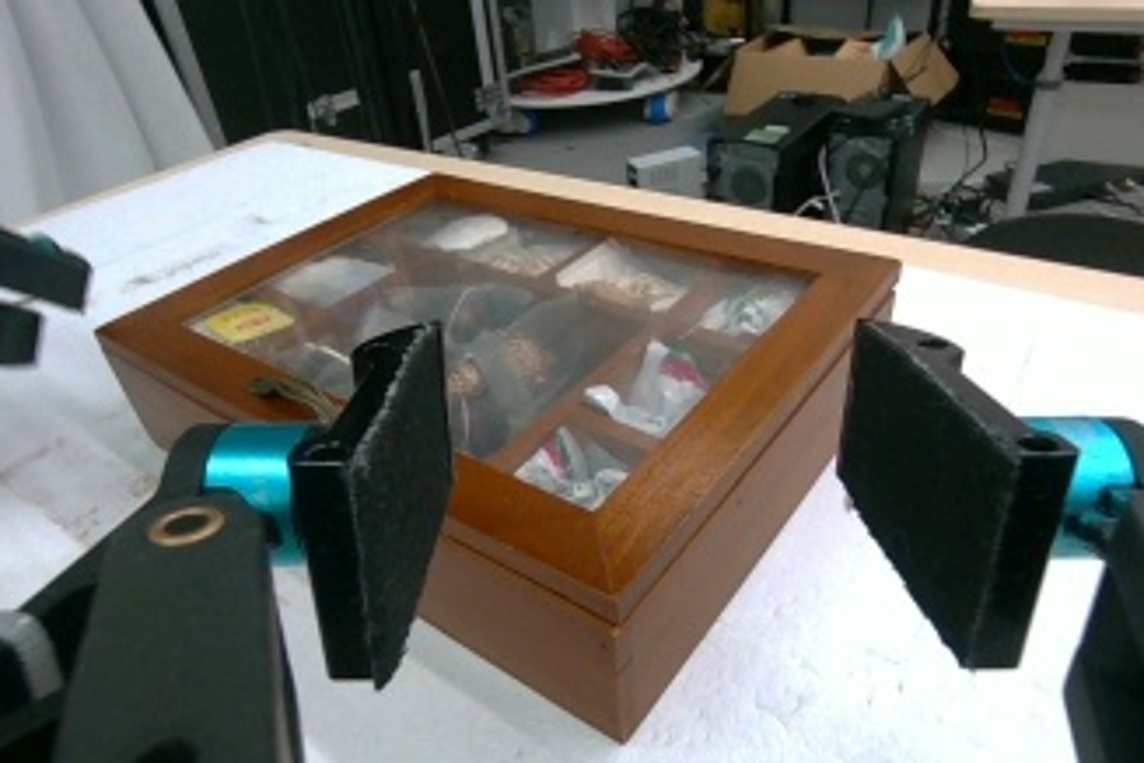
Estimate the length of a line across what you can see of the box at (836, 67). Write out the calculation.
True size ≈ 62.9 cm
Edge pixels: (734, 73), (947, 61)
Apparent size = √((947 - 734)² + (73 - 61)²) = 213 px
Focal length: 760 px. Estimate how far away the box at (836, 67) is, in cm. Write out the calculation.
Depth = focal length × true size / apparent size = 760 × 62.9 / 213 = 224.4 cm
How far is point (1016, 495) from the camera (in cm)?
7.3
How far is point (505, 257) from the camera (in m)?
0.343
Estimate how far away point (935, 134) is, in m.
2.395
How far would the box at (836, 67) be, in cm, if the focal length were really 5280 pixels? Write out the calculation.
Depth = focal length × true size / apparent size = 5280 × 62.9 / 213 = 1559.2 cm
